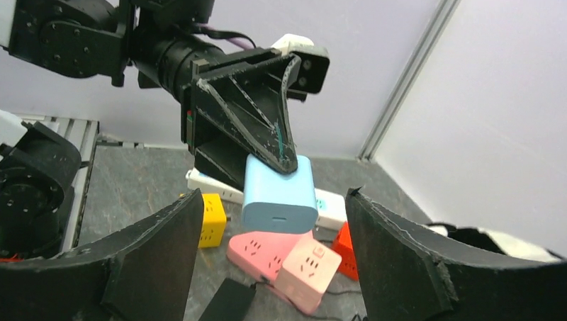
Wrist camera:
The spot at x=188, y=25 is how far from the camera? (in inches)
10.2 inches
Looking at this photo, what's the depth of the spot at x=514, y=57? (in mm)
611 millimeters
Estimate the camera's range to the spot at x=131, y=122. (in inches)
25.6 inches
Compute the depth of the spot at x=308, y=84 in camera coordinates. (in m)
0.307 meters
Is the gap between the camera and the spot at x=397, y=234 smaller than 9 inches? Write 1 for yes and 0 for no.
1
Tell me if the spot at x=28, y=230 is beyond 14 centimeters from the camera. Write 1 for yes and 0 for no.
1
